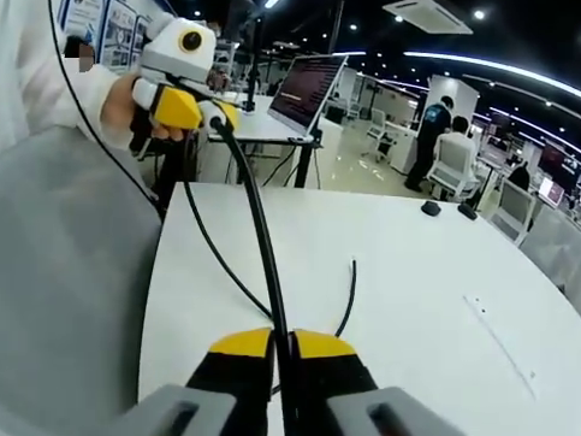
- Give me the depth of point (134, 181).
- Roughly 338 millimetres.
- How do point (118, 234) and point (172, 354) compare, which is closer to the camera?
- Point (172, 354).
- Please report the distance between the lens and point (92, 158).
- Roughly 270 millimetres.
- Need the farther of point (420, 393) and point (422, 175) from the camera.
- Point (422, 175).
- Judge whether point (349, 21) lies more than 7000 millimetres away from the camera.
- No.
